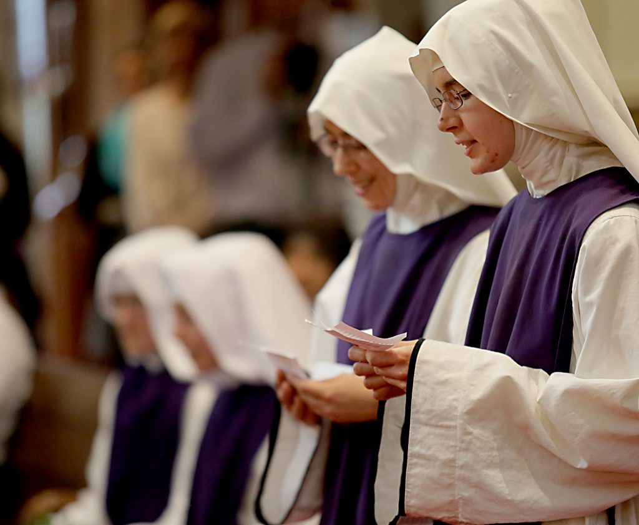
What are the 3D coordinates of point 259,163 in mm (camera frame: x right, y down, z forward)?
(-391, -642, 13516)

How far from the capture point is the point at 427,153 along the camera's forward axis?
18.7 feet

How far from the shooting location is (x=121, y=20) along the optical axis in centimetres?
1647

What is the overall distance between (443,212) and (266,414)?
8.57ft

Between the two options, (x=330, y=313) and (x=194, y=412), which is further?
(x=194, y=412)

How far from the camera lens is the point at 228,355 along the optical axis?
859cm

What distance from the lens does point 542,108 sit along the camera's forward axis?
14.3ft

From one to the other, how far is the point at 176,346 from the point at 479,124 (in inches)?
223

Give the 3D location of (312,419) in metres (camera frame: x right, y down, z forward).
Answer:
(-0.02, 0.45, 5.92)

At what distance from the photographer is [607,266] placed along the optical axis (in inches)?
160

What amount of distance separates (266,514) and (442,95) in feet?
5.97

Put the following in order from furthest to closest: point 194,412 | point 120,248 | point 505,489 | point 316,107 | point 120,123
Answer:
point 120,123 → point 120,248 → point 194,412 → point 316,107 → point 505,489

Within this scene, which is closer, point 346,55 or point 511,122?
point 511,122

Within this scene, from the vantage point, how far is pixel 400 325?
5691 mm

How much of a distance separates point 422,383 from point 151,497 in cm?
486

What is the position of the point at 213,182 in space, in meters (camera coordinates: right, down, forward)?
(-0.71, -0.54, 13.99)

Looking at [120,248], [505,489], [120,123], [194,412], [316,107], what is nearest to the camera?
[505,489]

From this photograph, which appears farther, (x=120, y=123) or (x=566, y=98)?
(x=120, y=123)

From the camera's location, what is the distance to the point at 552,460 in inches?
169

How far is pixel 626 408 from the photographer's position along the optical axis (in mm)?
4055

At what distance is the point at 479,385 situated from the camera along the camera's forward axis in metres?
4.30

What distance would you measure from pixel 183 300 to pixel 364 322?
2888 mm

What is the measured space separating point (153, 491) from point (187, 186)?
5517 mm
